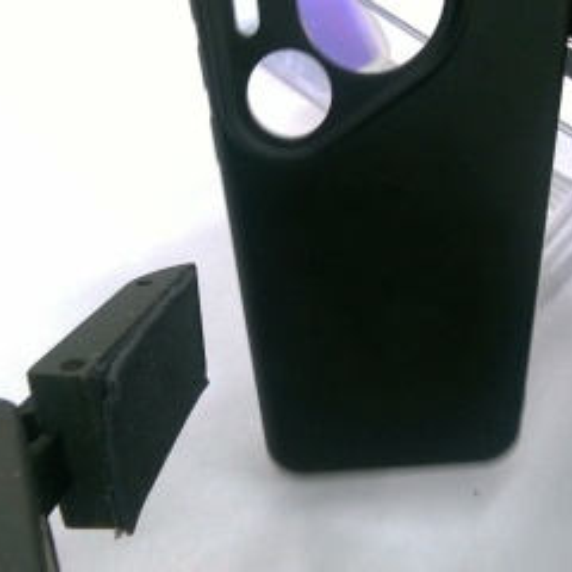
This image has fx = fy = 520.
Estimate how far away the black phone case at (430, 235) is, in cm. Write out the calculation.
True size ≈ 8.2 cm
Endpoints: (232, 235), (542, 235)
Size in the image = 542 - 232 = 310 px
Distance from the camera = focal length · true size / size in the image = 520 · 8.2 / 310 = 13.8 cm
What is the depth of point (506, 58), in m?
0.115
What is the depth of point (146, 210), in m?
0.231
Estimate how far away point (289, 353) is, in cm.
14.8
